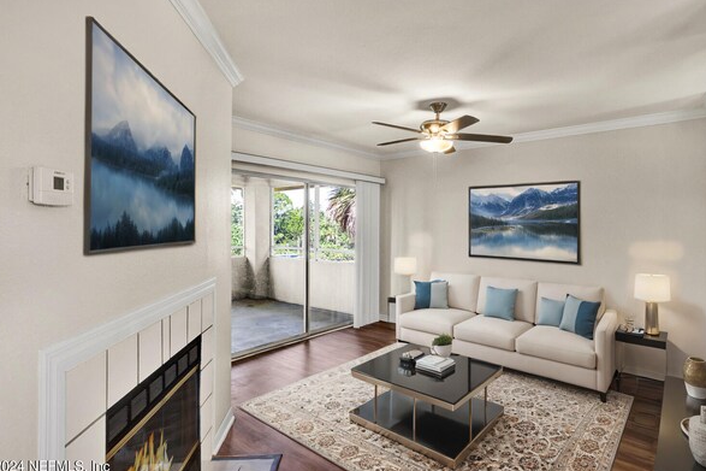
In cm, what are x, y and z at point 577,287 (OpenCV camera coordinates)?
(247, 57, 422)

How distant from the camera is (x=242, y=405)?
3.39 m

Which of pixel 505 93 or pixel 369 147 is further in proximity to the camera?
pixel 369 147

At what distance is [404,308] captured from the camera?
5.02 m

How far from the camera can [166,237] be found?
1.84 m

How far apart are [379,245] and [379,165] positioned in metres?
1.27

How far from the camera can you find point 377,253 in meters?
6.09

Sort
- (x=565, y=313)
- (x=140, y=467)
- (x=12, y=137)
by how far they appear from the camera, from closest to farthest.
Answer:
(x=12, y=137)
(x=140, y=467)
(x=565, y=313)

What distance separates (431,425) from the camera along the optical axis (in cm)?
290

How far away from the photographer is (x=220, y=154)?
2766mm

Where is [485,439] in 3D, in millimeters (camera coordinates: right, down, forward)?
(961, 1471, 2813)

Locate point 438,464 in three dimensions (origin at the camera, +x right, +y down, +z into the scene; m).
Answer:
(0.56, 1.48, 2.53)

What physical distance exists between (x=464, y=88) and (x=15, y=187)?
3078mm

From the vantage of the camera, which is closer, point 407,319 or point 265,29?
point 265,29

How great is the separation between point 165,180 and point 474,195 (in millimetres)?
4232

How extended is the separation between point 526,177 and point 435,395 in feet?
10.5

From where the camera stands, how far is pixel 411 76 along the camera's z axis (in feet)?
9.83

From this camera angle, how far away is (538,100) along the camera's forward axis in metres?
3.49

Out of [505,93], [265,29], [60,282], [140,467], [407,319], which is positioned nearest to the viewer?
[60,282]

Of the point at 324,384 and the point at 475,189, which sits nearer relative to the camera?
the point at 324,384

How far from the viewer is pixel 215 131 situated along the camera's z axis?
2646 millimetres

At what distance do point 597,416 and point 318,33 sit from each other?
11.7 feet

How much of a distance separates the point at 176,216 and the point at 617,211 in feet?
14.1
